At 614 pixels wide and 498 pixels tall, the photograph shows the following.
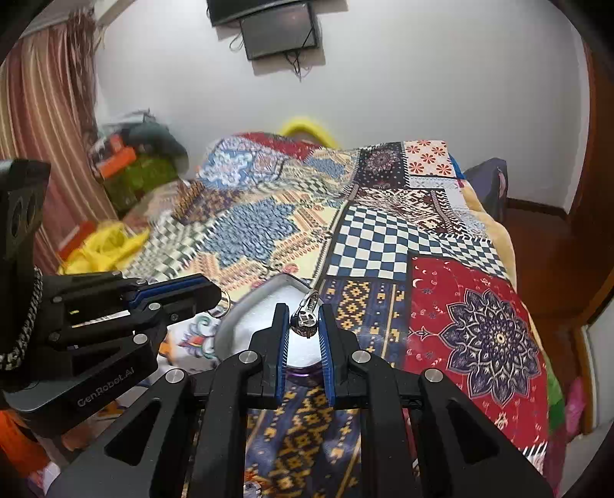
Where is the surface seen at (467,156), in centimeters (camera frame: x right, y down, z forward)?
(100.8, -58.0, 106.9)

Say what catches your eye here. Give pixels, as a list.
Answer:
- screen (280, 31)
- silver ring (304, 316)

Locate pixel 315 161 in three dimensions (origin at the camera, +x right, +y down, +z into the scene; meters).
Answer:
(0.046, -0.264, 0.643)

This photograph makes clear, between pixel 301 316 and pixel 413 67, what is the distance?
1370 millimetres

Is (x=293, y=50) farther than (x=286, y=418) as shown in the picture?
Yes

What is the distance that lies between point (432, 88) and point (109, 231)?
61.73 inches

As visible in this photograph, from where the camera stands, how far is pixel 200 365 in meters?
0.190

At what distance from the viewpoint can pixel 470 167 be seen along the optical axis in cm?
110.3

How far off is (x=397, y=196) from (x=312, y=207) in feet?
0.871

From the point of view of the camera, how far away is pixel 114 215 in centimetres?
145.2

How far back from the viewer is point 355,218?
304mm

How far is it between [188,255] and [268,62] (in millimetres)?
1287

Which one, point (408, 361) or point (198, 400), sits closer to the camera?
point (198, 400)

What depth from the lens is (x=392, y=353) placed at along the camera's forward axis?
6.57 inches

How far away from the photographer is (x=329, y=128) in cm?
122.2

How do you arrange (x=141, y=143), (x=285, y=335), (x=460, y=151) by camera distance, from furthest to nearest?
1. (x=141, y=143)
2. (x=460, y=151)
3. (x=285, y=335)

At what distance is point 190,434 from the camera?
0.177 ft

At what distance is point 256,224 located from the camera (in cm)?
31.8
